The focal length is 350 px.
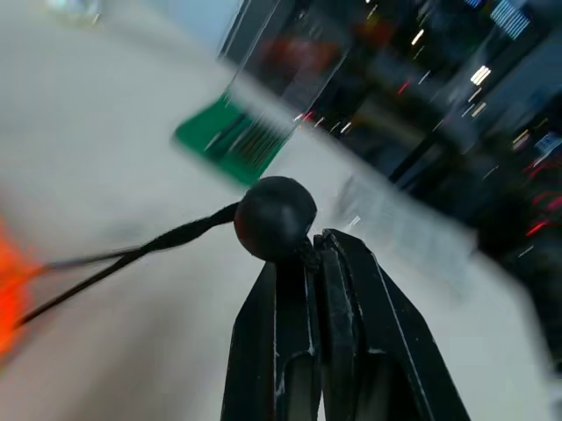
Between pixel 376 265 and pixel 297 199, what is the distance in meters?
0.023

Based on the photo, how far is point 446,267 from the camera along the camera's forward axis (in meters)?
0.484

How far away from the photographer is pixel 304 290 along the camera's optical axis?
71 millimetres

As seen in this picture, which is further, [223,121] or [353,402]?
[223,121]

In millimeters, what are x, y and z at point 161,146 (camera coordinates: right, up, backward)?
(-122, 68, -368)

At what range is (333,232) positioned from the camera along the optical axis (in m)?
0.089

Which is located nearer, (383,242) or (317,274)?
(317,274)

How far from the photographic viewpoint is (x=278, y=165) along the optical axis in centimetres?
47.2

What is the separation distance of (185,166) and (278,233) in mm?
314

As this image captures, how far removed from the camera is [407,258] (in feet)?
1.500

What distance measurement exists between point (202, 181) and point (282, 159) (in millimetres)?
158

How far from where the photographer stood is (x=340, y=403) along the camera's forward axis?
65 millimetres

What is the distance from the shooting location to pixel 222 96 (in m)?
0.502

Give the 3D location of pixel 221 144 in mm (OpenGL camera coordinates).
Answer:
(-65, 79, -414)

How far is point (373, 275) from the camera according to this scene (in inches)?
2.85

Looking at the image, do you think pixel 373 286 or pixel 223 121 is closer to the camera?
pixel 373 286

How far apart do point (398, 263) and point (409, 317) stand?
40.7 centimetres

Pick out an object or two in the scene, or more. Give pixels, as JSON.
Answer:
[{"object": "thin black pull cord", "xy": [133, 253]}]
